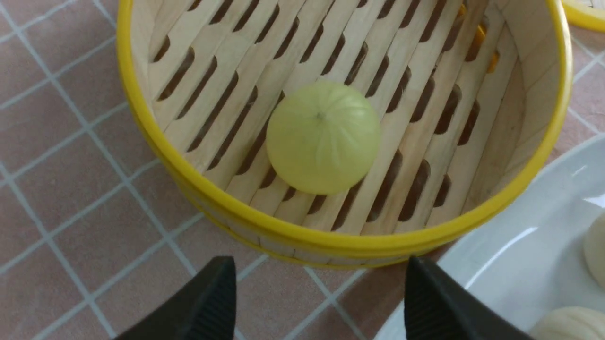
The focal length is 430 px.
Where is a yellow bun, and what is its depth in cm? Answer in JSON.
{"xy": [324, 137], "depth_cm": 18.9}
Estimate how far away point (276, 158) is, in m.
0.20
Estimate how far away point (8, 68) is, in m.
0.25
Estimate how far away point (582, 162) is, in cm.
24.3
